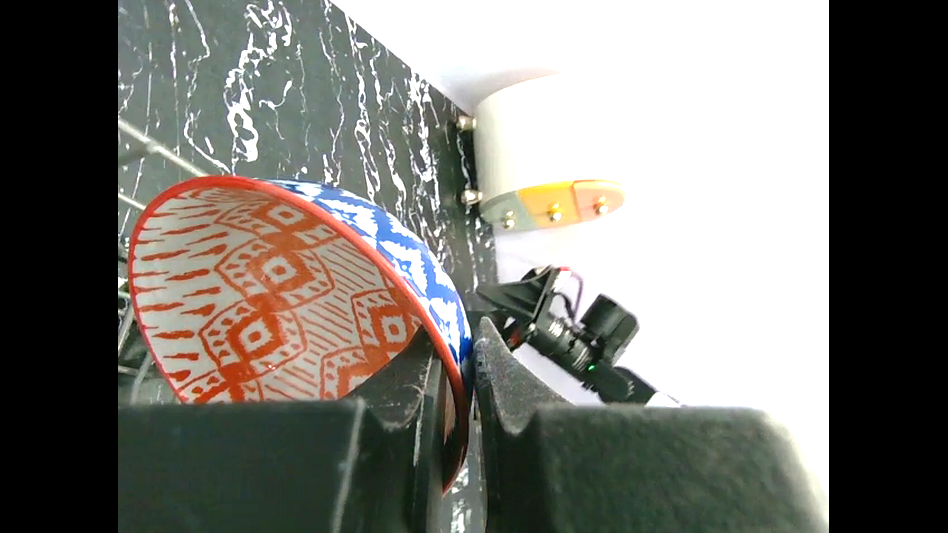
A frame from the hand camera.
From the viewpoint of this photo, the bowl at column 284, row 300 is 0.164 m away.
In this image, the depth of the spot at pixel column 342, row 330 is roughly 0.169 m.
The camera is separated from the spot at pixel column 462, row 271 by 0.669 m.
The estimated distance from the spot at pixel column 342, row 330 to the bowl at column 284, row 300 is 0.024 m.
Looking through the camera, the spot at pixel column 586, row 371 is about 0.592 m away.
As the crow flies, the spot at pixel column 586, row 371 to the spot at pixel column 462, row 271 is 0.229 m.
